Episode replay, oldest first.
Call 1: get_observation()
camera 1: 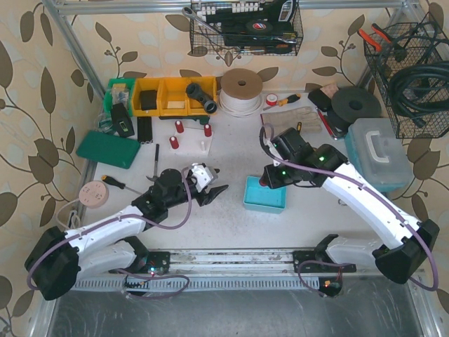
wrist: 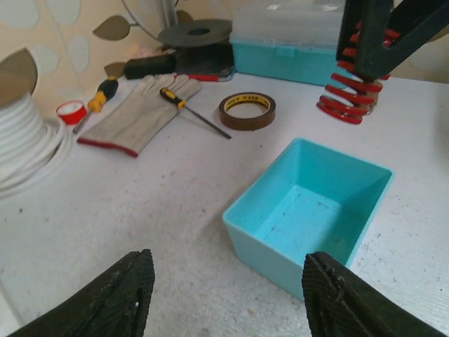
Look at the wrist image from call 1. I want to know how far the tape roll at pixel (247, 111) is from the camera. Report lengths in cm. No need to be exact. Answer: 49
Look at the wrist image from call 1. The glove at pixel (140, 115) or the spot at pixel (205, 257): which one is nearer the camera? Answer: spot at pixel (205, 257)
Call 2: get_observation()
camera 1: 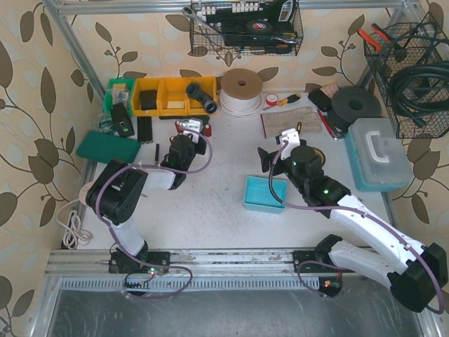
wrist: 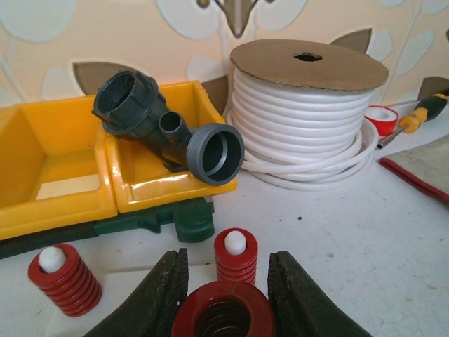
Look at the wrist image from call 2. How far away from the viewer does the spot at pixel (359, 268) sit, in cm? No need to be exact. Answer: 24
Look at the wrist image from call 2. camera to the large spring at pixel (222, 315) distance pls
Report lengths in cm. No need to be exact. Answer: 8
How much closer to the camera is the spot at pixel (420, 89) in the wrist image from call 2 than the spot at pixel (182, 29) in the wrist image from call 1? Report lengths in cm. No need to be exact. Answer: 17
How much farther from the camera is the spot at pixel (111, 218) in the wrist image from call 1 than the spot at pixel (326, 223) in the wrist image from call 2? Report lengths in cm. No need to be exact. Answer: 7
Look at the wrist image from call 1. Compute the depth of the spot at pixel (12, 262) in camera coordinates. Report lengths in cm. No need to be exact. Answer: 31
